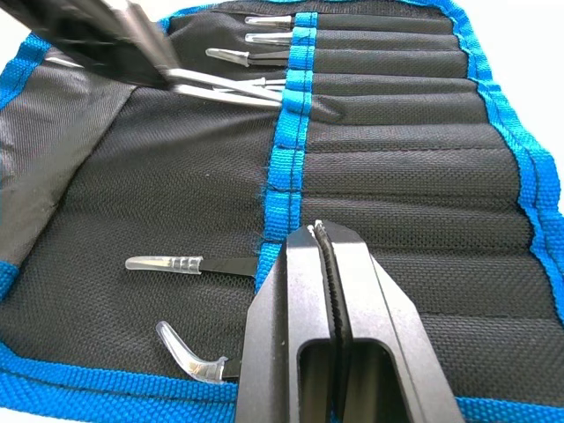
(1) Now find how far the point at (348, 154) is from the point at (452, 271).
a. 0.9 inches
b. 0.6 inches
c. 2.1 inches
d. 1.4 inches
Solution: c
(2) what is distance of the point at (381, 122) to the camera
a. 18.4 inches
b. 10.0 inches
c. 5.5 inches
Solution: c
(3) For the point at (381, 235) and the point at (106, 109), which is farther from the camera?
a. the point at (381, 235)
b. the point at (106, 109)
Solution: b
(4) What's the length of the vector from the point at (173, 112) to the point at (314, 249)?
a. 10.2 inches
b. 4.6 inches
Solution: b
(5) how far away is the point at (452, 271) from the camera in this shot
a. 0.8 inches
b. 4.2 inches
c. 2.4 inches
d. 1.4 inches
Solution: b
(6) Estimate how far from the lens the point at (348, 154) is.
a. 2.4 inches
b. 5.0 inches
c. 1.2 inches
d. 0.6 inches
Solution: b
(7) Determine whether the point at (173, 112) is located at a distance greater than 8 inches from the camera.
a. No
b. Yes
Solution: a
